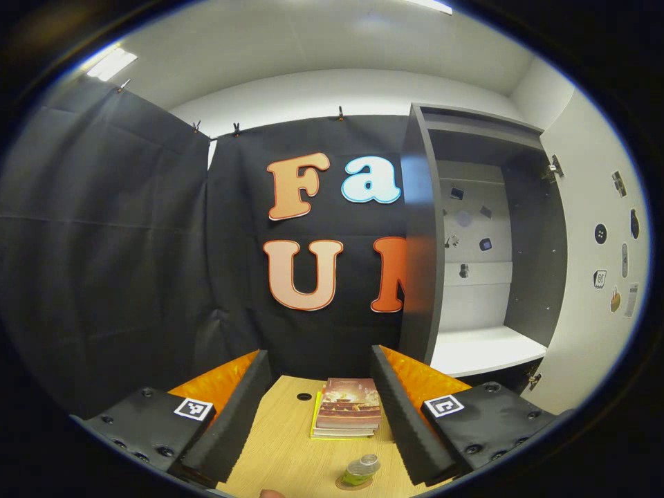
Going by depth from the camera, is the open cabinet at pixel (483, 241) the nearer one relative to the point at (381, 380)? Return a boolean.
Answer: false
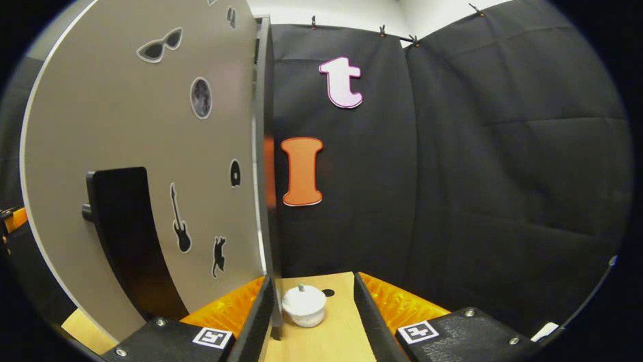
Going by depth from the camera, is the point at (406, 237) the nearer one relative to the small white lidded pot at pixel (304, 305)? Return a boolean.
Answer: false
